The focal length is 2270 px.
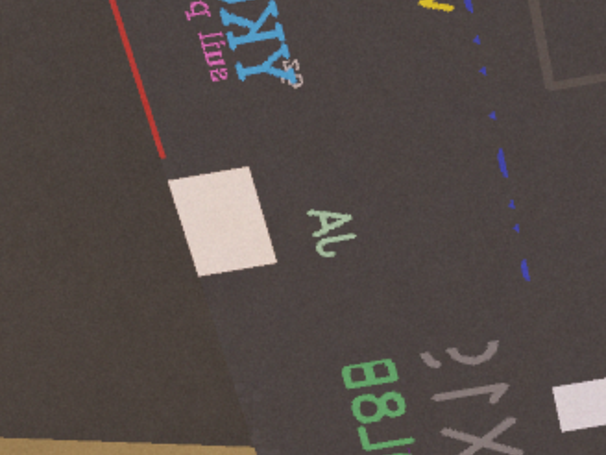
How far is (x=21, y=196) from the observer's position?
0.577 meters

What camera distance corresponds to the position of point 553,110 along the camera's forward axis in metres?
0.250

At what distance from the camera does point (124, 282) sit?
585 millimetres

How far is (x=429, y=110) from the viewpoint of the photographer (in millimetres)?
250

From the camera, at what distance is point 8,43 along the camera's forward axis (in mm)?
546
